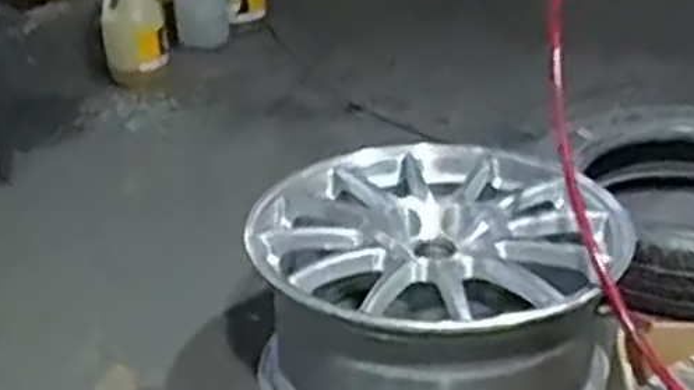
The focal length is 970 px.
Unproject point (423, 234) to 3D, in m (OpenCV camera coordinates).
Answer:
(0.105, 0.055, 1.362)

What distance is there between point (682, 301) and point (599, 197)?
23.2 centimetres

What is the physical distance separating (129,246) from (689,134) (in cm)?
107.3

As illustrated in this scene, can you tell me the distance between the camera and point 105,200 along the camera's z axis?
1.966 meters

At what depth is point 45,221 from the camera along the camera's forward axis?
1.948 metres

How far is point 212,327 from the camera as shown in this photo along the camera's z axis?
4.830 feet

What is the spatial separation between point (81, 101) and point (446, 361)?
1556 millimetres

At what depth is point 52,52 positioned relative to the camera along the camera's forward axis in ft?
7.925

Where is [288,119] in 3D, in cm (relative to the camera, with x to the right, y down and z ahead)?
(-14.9, -18.6, 243.5)

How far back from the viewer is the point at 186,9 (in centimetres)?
280.8

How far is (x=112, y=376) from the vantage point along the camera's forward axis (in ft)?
4.838

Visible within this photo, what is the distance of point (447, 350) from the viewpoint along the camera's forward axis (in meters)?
1.132

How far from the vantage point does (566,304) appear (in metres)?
1.105

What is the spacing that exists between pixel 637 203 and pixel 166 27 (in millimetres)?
1396

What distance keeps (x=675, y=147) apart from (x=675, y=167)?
3.9 cm

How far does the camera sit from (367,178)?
4.753 ft

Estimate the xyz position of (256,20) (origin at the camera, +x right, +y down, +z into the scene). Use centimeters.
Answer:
(-27.0, -51.1, 287.8)
